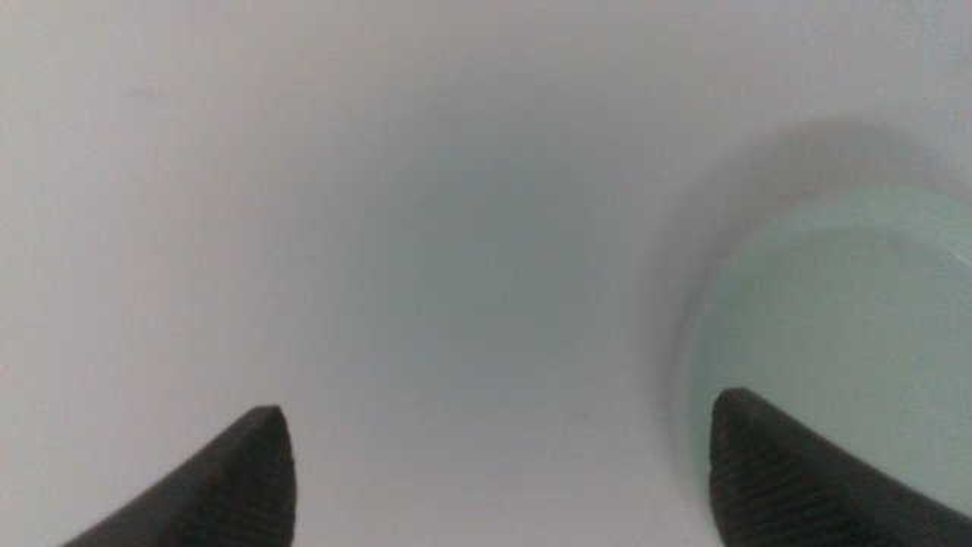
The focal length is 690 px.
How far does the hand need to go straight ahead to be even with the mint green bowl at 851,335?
Approx. 17.6 cm.

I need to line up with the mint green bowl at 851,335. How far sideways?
16.0 cm to the right, more or less.

